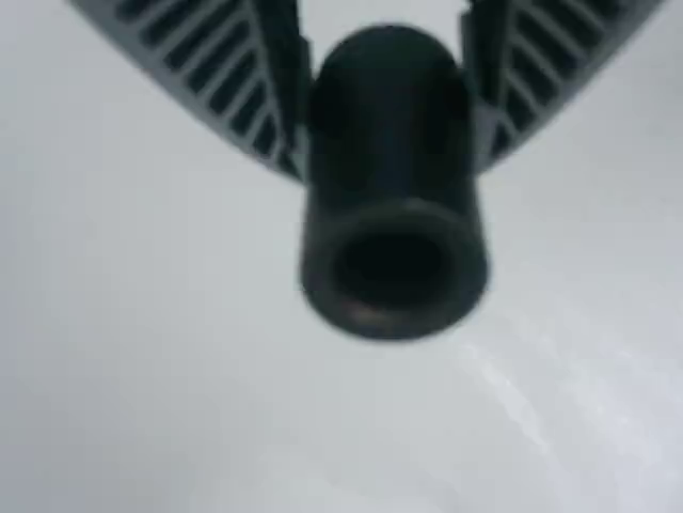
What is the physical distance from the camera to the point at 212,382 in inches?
9.70

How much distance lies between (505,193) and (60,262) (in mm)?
212

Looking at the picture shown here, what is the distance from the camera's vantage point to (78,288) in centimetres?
23.3

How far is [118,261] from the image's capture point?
0.230m

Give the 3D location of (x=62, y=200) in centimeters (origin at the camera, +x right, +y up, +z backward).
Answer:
(-12.5, 2.2, -22.3)

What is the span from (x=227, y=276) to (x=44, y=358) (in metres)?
0.100

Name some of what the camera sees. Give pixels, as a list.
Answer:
- black sleeve (394, 230)

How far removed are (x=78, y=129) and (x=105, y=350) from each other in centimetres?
10.5

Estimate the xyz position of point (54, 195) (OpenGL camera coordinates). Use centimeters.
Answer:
(-12.8, 2.5, -22.2)

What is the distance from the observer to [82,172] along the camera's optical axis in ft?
0.721

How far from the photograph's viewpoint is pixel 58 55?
208 millimetres

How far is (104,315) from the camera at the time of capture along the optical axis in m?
0.236

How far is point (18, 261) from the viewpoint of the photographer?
22.9cm

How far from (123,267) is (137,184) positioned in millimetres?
41

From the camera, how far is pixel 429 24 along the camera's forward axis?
0.210 m
